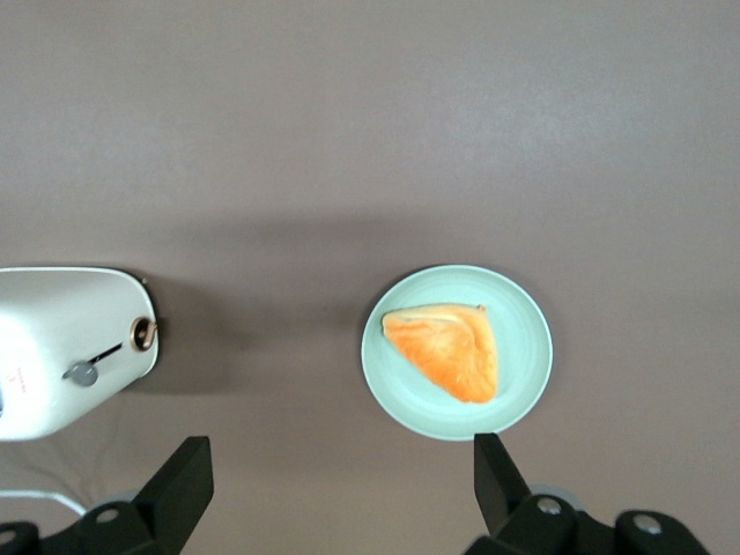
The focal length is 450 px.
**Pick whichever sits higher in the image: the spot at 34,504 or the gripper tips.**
In the image, the gripper tips appear higher than the spot at 34,504.

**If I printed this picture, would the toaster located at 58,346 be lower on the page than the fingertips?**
No.

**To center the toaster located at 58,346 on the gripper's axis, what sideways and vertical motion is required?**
You'd move 270 mm to the left and 36 mm down.

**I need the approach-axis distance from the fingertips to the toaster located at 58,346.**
Around 229 mm to go.

